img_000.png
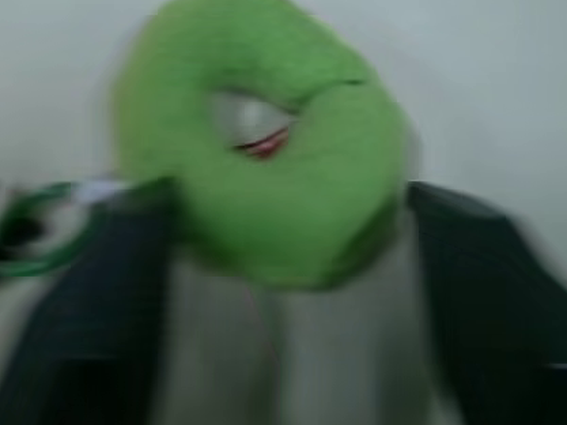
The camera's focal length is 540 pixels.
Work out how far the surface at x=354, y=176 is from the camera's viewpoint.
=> About 3.9 inches
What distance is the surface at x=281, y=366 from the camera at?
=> About 4.1 inches
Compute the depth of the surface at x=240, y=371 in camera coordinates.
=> About 4.0 inches
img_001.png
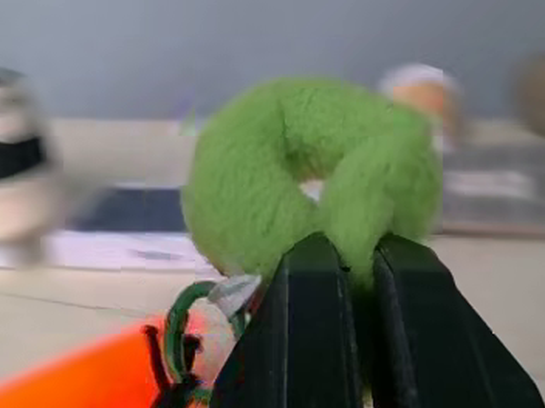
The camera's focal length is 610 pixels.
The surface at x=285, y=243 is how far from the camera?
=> About 3.8 inches
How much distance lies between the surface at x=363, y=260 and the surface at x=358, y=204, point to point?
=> About 0.3 inches
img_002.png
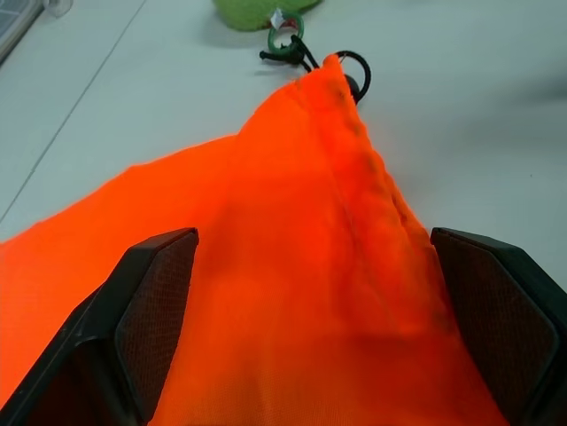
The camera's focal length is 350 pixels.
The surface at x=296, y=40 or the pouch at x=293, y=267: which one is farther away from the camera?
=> The surface at x=296, y=40
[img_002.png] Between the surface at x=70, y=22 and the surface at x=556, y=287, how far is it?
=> About 14.6 inches
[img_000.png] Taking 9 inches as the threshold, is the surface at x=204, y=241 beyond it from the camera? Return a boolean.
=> False
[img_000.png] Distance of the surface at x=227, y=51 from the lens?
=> About 4.4 inches
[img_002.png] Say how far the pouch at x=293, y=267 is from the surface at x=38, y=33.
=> About 13.5 inches
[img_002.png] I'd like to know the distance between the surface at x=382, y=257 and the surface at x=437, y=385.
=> About 1.3 inches
